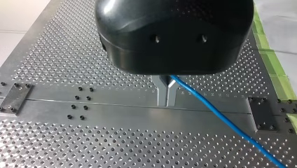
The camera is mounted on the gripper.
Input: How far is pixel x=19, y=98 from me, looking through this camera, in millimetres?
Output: It's 546 mm away.
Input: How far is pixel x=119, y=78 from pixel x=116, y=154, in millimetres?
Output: About 223 mm apart.
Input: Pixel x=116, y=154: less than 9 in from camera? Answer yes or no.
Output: No
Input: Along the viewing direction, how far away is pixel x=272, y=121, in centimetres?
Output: It's 51.7 cm away.
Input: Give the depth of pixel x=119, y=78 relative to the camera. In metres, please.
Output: Roughly 0.604 m from the viewpoint.
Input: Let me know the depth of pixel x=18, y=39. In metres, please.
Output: 0.748 m or so.
